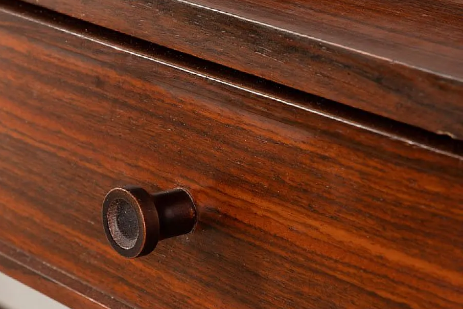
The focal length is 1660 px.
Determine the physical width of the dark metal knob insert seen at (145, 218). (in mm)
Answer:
19 mm.
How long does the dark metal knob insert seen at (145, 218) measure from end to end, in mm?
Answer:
27 mm.
